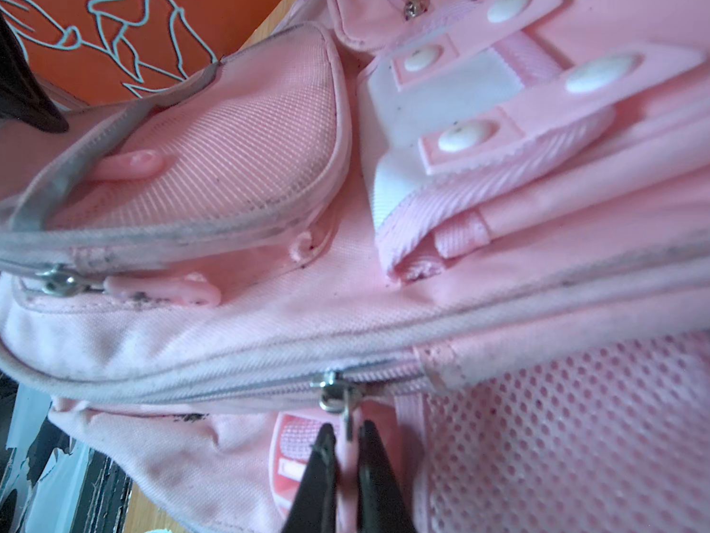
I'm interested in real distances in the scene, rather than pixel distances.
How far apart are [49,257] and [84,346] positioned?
31mm

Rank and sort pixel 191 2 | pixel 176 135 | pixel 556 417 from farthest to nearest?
pixel 191 2 → pixel 176 135 → pixel 556 417

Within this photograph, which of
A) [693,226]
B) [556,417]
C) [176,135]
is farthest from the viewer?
[176,135]

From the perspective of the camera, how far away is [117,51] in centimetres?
52.8

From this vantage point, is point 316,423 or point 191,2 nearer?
point 316,423

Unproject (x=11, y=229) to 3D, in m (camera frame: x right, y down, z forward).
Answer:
(-0.101, -0.010, 0.091)

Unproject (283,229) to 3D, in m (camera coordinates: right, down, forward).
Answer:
(-0.023, -0.011, 0.100)

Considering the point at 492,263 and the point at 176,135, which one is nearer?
the point at 492,263

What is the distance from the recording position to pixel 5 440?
0.654 meters

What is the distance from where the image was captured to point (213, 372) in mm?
94

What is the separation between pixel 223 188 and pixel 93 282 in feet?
0.166

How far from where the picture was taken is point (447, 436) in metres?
0.090

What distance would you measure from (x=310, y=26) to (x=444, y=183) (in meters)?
0.168

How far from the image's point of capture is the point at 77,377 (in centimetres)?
10.9

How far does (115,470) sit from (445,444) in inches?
14.93

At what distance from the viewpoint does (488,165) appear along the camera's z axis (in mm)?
74

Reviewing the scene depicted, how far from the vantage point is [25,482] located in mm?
480

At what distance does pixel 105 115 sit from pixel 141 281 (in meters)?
0.111

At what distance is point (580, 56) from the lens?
0.293 feet

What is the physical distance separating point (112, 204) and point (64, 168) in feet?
0.077

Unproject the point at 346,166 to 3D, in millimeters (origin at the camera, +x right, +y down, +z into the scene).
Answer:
(-3, -33, 113)

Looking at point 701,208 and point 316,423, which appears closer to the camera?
point 701,208

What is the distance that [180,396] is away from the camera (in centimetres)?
10.1
